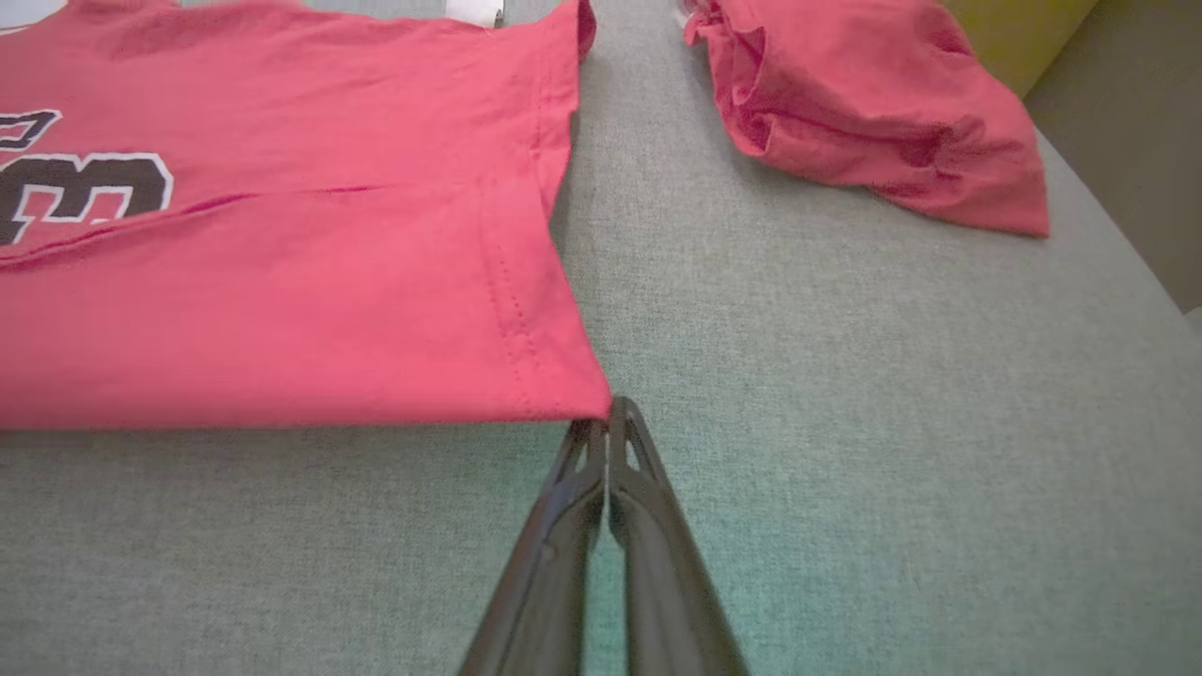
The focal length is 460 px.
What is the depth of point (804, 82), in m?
0.17
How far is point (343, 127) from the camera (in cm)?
18.4
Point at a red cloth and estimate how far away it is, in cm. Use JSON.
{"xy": [861, 101], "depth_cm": 17.5}
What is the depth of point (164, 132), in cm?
17.4
